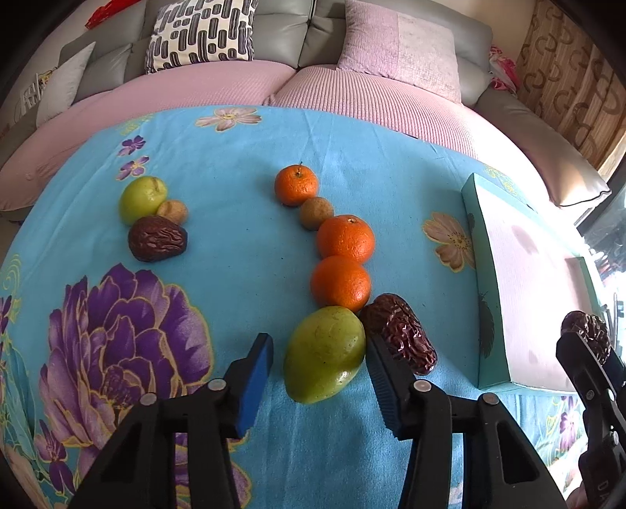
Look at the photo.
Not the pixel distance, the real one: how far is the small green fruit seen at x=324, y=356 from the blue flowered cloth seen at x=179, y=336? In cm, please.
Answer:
8.6 centimeters
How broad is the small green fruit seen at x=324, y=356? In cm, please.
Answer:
3.6 centimeters
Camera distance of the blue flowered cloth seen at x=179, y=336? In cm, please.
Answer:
12.1 centimeters
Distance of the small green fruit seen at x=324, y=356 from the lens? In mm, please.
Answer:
104 millimeters
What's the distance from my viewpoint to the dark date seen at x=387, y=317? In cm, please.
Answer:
12.3 centimeters
